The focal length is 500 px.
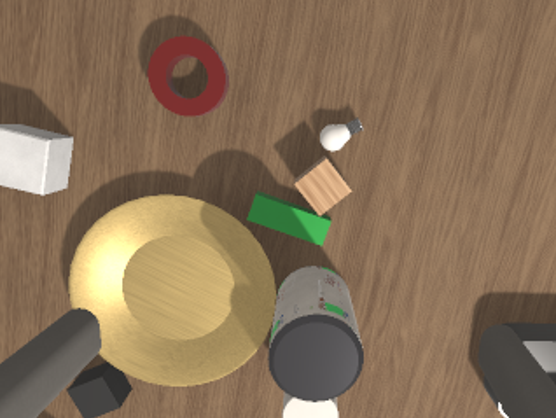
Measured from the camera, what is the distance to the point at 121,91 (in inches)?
17.04

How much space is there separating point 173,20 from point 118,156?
0.387ft

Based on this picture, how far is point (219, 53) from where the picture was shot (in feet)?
1.39

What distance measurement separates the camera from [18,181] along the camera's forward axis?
1.334 feet

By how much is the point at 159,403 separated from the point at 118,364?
0.201 ft

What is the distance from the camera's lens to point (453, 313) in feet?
1.48

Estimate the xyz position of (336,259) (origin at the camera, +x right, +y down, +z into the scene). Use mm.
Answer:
(53, 46, 447)

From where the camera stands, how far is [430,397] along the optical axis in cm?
46.7

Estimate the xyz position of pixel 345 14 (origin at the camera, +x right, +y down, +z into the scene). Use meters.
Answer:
(0.055, -0.153, 0.411)

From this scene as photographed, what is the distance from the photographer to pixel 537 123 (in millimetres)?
416

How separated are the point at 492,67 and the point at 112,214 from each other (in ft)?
1.10

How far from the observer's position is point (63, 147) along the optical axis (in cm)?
42.6

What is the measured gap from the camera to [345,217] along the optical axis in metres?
0.44

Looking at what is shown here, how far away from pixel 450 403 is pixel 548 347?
10.9 cm
